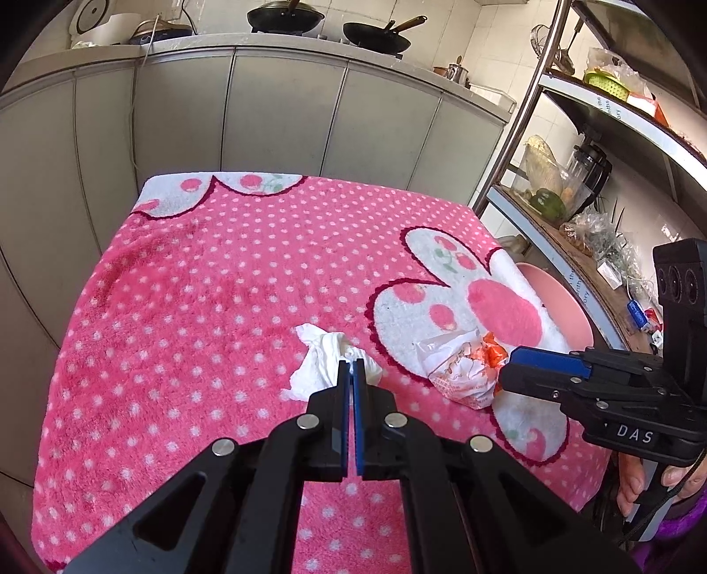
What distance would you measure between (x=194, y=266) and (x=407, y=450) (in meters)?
0.217

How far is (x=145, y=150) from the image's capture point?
2.228 feet

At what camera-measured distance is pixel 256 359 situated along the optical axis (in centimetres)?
16.8

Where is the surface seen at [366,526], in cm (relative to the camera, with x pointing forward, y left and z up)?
(10.9, -0.8, -12.0)

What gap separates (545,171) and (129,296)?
0.845 meters

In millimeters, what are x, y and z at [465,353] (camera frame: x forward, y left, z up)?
(168, -75, -35)

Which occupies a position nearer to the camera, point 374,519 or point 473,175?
point 374,519

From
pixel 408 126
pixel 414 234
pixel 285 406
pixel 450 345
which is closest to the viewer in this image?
pixel 285 406

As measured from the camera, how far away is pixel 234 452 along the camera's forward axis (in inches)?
2.48

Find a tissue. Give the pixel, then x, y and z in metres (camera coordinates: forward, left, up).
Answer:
(322, 357), at (0.143, 0.016, -0.030)

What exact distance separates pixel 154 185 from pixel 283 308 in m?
0.260

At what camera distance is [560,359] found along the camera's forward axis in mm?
136

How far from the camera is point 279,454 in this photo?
64 mm

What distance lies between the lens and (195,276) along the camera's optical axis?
7.82 inches

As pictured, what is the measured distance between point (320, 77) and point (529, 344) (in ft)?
3.188

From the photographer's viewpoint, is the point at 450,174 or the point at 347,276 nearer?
the point at 347,276

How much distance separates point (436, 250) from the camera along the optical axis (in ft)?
1.073

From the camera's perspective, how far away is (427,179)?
1.118 metres
